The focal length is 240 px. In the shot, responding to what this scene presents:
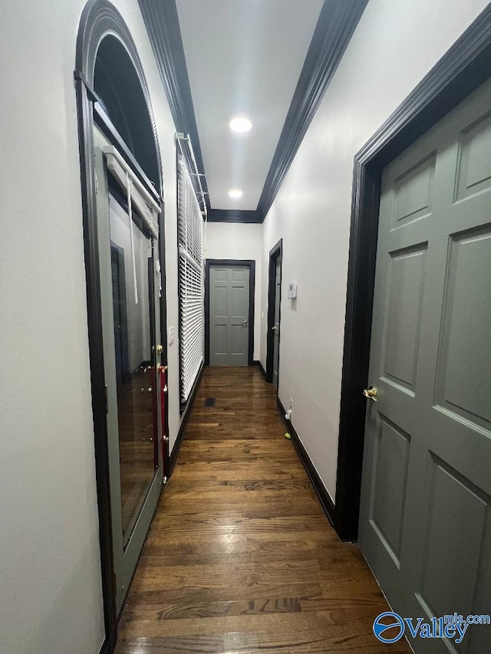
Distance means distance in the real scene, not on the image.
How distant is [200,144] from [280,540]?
3.54m

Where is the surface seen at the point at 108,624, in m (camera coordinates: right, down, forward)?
(-0.52, 1.13, 0.92)

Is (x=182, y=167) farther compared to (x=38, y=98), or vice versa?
(x=182, y=167)

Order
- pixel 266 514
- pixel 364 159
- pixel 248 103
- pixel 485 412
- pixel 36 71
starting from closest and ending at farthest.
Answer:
pixel 36 71, pixel 485 412, pixel 364 159, pixel 266 514, pixel 248 103

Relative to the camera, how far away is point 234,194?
390 centimetres

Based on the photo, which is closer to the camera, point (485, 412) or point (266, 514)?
point (485, 412)

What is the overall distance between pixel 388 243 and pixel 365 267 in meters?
0.15

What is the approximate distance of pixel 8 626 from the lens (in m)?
0.52

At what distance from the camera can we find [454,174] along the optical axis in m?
0.83

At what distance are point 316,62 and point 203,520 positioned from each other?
305 centimetres

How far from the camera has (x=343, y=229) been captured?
144 centimetres

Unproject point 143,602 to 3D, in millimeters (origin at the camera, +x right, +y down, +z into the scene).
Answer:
(-467, 1256, 1106)

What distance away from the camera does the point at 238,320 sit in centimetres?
492

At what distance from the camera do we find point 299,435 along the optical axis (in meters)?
2.22

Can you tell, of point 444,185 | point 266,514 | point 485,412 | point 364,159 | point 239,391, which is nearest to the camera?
point 485,412

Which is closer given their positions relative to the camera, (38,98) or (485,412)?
(38,98)

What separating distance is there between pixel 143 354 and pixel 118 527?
0.81 metres

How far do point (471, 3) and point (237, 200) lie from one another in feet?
12.3

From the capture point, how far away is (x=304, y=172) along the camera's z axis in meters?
2.15

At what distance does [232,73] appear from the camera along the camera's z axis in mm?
1794

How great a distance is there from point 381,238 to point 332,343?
66 centimetres

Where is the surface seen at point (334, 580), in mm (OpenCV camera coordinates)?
(441, 1261, 1209)

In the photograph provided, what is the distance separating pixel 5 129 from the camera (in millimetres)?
507
